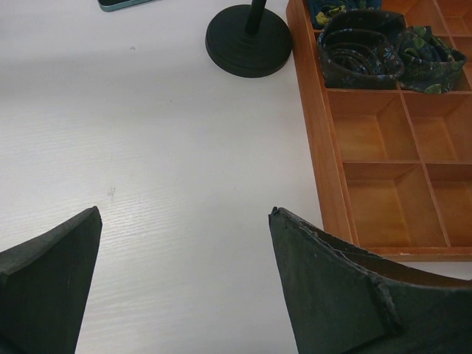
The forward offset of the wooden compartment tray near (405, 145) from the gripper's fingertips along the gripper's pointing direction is 6 in.
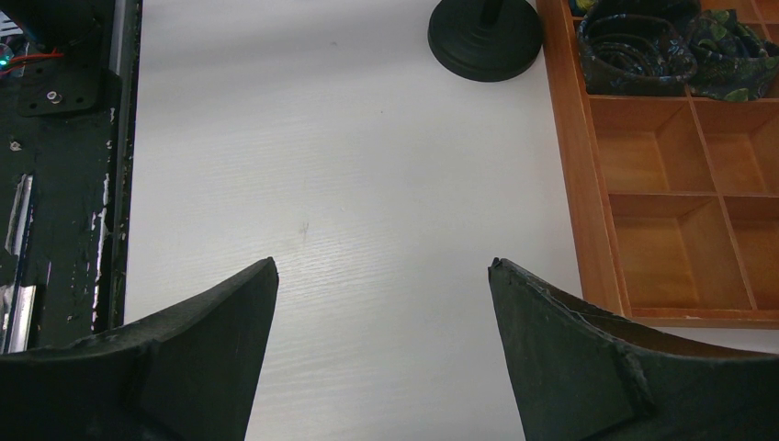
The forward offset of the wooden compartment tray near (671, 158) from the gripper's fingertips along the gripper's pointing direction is 7 in.
